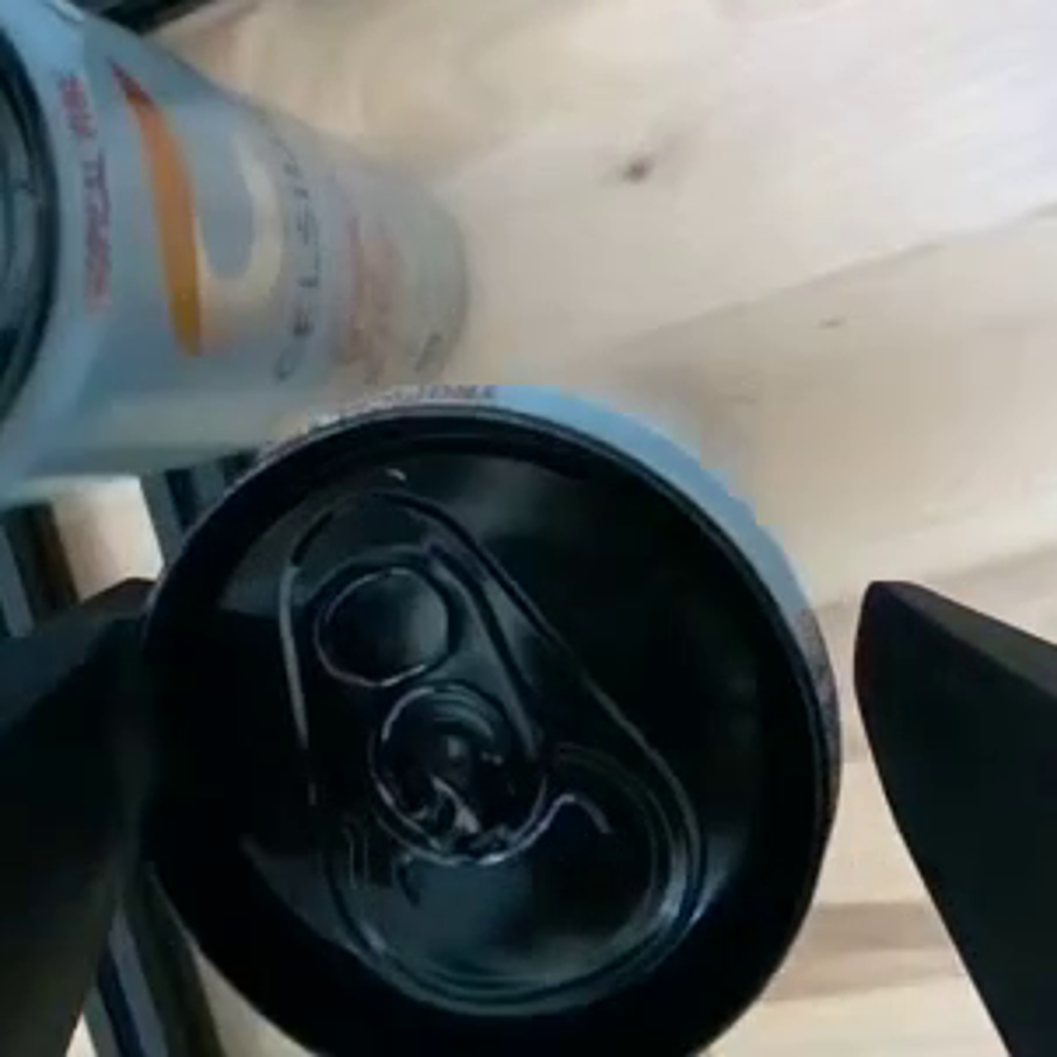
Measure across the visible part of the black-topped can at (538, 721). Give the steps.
Physical span ~ 5.7 cm
Edges: (162, 721), (834, 721)
Span in pixels = 834 - 162 = 672 px
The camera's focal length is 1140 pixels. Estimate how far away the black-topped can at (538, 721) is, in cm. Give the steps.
Distance = focal length * physical span / span in pixels = 1140 * 5.7 / 672 = 9.7 cm
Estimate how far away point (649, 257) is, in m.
0.23
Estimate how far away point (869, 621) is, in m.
0.10
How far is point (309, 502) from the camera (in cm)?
9.8
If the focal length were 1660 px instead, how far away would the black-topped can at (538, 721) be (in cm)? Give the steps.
Distance = focal length * physical span / span in pixels = 1660 * 5.7 / 672 = 14.1 cm
